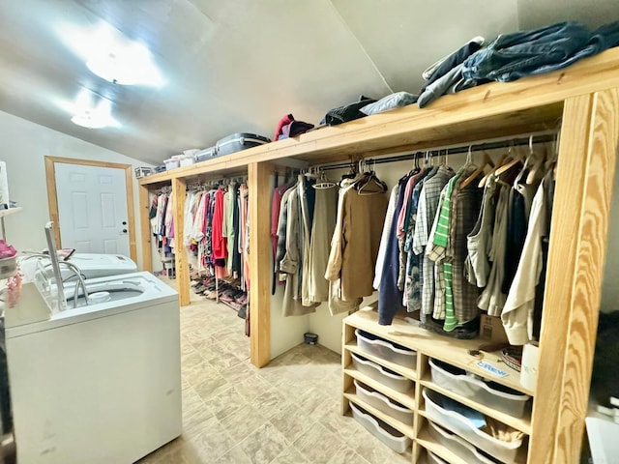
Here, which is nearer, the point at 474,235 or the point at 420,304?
the point at 474,235

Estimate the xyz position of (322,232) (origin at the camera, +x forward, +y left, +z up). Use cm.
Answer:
(182, -9, 0)

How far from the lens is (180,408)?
1436mm

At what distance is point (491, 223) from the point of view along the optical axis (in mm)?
1020

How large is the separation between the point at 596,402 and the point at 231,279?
8.79 feet

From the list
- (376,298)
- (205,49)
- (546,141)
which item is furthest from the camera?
(376,298)

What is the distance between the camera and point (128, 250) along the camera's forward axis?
165 inches

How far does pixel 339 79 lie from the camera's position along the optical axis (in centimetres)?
142

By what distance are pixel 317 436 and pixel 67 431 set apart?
1.19m

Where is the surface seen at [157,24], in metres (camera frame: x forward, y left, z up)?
(1.32, 0.79, 1.07)

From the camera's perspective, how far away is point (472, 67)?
2.82 ft

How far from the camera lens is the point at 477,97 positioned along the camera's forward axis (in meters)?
0.92

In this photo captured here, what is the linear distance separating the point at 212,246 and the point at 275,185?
3.51 ft

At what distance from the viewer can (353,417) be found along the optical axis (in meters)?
1.60

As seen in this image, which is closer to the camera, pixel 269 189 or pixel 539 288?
pixel 539 288

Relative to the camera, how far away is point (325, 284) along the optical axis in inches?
71.9

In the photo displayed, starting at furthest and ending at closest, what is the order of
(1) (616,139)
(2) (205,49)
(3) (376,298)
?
(3) (376,298)
(2) (205,49)
(1) (616,139)

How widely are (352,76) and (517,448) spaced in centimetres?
184

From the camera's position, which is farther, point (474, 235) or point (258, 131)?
point (258, 131)

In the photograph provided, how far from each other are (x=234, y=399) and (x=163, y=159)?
3.45m

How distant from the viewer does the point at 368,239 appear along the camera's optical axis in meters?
1.54

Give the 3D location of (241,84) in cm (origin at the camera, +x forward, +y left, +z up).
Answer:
(166, 44, 96)

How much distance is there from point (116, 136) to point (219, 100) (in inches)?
89.3
